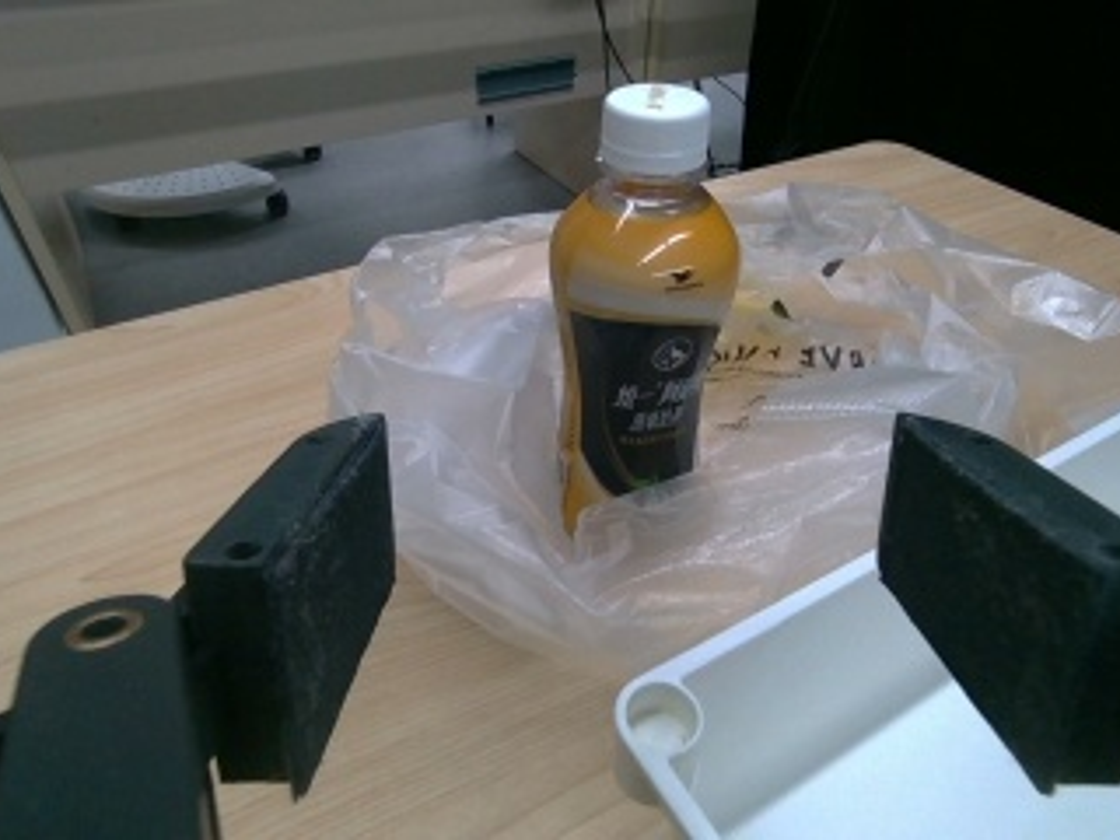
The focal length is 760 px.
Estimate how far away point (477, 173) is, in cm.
201.6
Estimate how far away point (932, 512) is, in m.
0.090
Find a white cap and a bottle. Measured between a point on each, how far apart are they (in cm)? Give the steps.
White cap: pixel (656, 113), depth ≈ 19.8 cm
Bottle: pixel (645, 253), depth ≈ 21.3 cm
Offset in the image plane ≈ 3.4 cm
Depth offset = 21.3 - 19.8 = 1.5 cm
Straight-line distance = sqrt(offset in the image plane^2 + depth offset^2) = sqrt(3.4^2 + 1.5^2) = 3.7 cm
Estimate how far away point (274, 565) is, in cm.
6.8
